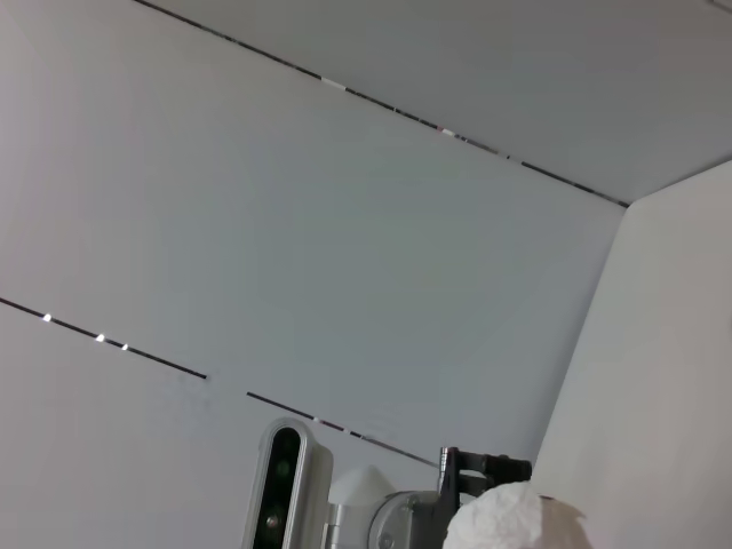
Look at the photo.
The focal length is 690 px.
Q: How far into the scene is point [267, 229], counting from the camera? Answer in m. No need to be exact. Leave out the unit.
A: 0.87
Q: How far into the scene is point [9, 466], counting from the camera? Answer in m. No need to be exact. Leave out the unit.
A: 0.83
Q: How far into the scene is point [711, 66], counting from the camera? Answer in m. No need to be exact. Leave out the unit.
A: 0.57
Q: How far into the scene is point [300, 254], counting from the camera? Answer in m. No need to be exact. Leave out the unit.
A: 0.87
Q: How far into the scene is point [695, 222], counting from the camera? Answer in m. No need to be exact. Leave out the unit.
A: 0.71
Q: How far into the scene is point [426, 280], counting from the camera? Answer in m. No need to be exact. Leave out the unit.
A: 0.88
